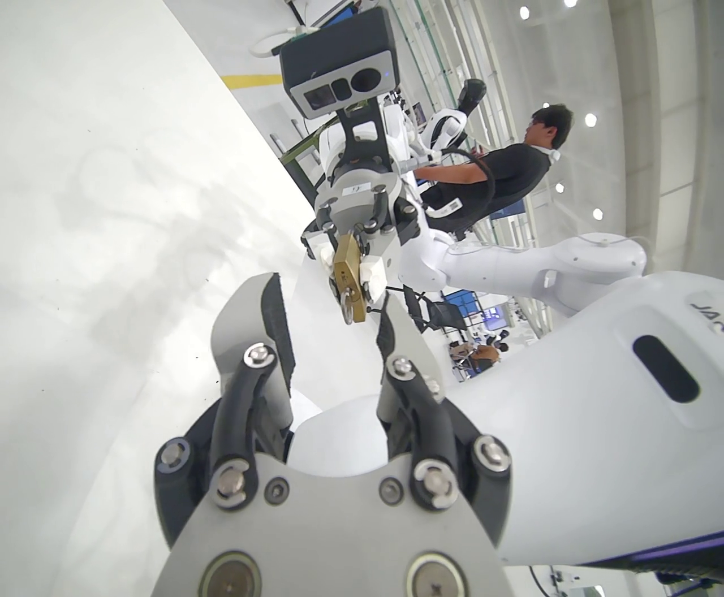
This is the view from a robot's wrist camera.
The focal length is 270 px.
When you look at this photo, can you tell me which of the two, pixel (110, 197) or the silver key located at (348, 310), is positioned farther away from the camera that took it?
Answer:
I'd go with pixel (110, 197).
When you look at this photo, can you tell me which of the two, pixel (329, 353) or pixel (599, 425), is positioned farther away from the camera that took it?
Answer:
I'd go with pixel (329, 353).
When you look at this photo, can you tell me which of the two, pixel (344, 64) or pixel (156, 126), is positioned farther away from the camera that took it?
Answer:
I'd go with pixel (156, 126).
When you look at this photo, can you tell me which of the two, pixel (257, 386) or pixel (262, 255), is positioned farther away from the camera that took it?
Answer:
I'd go with pixel (262, 255).
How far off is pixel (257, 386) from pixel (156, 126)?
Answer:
That's roughly 43.3 cm.
